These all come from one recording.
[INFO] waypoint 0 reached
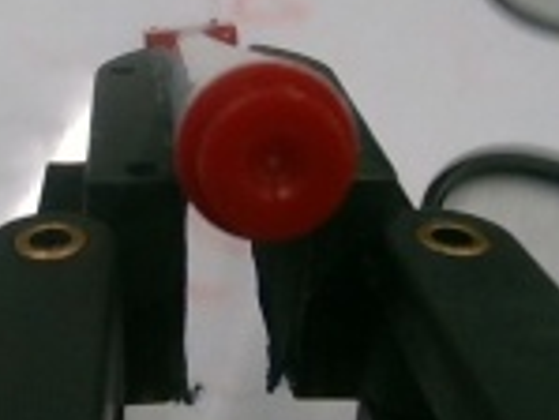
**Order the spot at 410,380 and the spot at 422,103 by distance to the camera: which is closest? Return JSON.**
{"value": "spot at 410,380"}

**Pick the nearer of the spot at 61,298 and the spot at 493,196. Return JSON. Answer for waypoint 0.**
{"value": "spot at 61,298"}

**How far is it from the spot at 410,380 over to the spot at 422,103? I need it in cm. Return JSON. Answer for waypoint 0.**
{"value_cm": 10.2}

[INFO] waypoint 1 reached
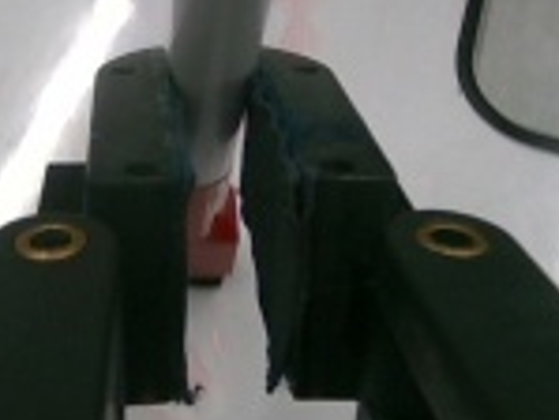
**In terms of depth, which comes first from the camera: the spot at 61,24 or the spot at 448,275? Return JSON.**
{"value": "spot at 448,275"}

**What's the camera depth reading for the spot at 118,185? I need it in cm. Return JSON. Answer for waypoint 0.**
{"value_cm": 7.9}

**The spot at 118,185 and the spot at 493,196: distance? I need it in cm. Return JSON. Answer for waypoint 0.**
{"value_cm": 10.1}

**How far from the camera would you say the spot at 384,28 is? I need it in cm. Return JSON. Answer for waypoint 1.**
{"value_cm": 18.4}

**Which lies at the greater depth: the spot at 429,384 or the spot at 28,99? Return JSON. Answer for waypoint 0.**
{"value": "spot at 28,99"}

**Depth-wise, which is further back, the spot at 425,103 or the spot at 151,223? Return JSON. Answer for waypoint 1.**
{"value": "spot at 425,103"}

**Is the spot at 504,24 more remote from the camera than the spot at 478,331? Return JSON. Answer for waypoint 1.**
{"value": true}

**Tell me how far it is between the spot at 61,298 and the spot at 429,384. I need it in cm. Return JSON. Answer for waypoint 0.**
{"value_cm": 3.1}

